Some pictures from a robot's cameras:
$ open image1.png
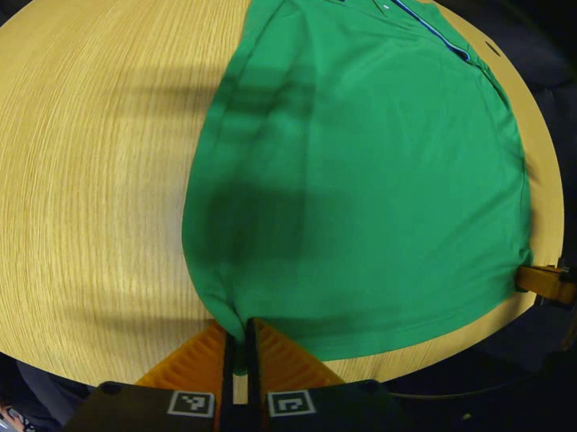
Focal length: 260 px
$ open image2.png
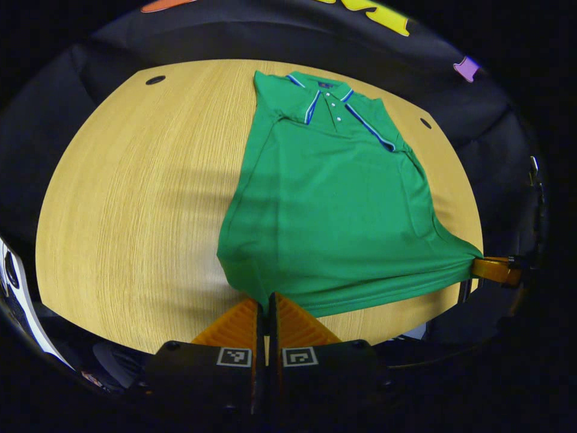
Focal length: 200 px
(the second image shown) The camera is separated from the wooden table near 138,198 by 0.20m.
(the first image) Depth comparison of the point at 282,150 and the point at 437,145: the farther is the point at 437,145.
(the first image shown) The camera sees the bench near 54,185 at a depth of 0.10m.
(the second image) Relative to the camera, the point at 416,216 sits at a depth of 0.30m.
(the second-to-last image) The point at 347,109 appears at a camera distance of 0.15m.
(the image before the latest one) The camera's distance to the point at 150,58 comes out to 0.12m.
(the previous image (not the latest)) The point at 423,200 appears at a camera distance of 0.16m.
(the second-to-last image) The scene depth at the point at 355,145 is 0.15m.
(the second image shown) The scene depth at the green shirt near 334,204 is 0.26m.
